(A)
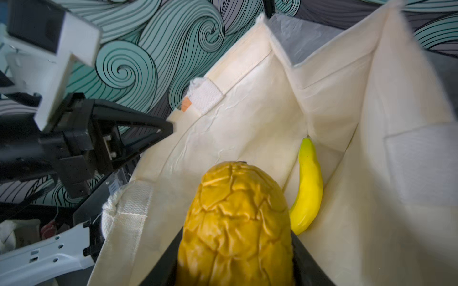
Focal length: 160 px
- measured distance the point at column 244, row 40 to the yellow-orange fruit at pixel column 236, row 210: 0.155 m.
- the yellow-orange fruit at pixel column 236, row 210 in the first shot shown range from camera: 0.065 m.
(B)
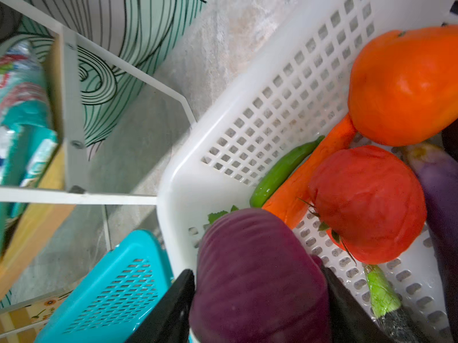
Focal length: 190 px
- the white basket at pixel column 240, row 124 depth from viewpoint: 0.156 m.
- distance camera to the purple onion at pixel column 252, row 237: 0.078 m.
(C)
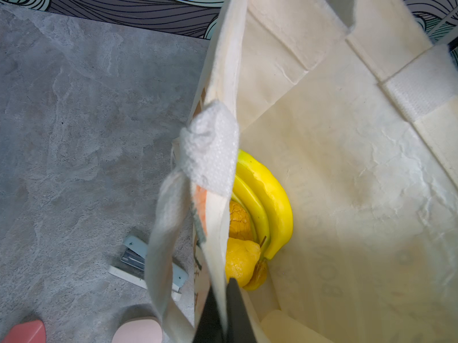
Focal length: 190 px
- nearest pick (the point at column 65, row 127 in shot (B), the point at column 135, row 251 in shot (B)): The point at column 65, row 127 in shot (B).
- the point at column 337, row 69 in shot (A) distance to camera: 0.130 m.
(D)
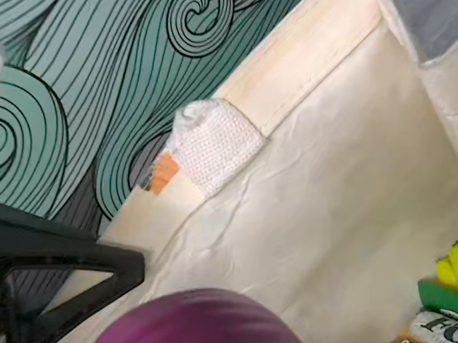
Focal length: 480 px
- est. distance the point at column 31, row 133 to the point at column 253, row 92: 0.437 m.
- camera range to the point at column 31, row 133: 0.573 m.
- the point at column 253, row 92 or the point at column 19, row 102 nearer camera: The point at column 253, row 92.
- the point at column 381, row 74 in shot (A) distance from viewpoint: 0.111 m.
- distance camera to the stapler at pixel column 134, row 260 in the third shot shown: 0.263 m.
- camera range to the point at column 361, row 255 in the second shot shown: 0.111 m.
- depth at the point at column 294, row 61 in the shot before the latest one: 0.152 m.
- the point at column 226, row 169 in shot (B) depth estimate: 0.186 m.
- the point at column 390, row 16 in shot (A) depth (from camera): 0.095 m.
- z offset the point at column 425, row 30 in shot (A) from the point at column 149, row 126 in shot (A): 0.176 m.
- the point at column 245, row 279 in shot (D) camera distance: 0.261 m.
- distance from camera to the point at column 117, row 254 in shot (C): 0.276 m.
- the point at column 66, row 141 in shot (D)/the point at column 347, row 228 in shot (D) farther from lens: The point at column 66, row 141 in shot (D).
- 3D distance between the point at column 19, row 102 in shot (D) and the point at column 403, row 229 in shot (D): 0.443 m.
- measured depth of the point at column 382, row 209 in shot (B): 0.097 m.
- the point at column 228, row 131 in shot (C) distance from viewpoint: 0.084 m.
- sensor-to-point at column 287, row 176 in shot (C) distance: 0.271 m.
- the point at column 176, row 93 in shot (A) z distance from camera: 0.598 m.
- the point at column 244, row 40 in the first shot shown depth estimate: 0.163 m.
